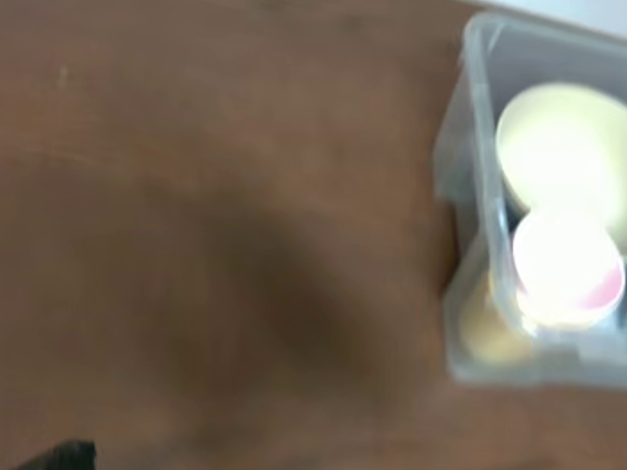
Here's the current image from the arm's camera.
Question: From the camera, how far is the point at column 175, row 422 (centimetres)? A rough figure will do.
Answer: About 38 cm from the camera.

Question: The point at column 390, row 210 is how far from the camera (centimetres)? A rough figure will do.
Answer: 51 cm, roughly.

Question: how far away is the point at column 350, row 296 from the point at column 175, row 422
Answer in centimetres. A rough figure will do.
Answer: Roughly 16 cm.

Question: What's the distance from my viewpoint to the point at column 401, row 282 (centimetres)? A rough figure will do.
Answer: 47 cm, roughly.

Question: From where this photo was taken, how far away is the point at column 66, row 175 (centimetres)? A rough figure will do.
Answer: 47 cm or so.

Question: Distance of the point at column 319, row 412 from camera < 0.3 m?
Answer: No

